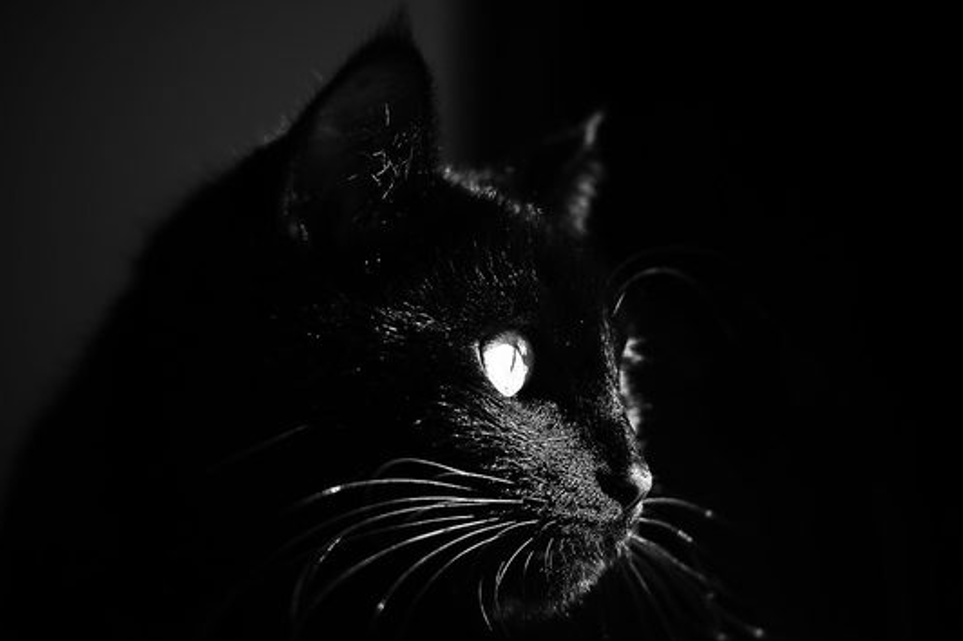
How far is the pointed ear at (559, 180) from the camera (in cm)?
61.5
